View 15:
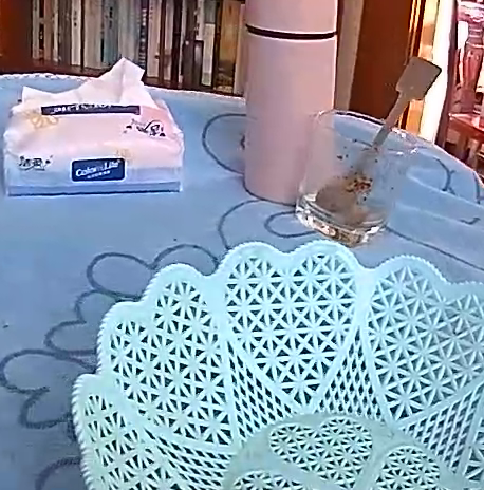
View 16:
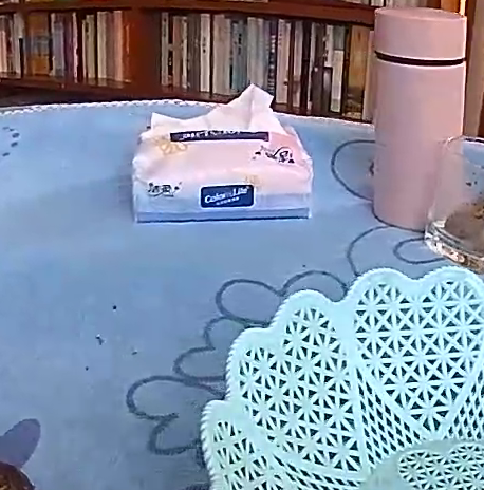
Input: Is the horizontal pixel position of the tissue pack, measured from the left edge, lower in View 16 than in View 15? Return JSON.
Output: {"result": "no"}
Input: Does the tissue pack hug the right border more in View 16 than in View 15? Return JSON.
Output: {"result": "yes"}
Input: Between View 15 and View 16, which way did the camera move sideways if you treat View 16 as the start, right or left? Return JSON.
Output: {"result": "right"}
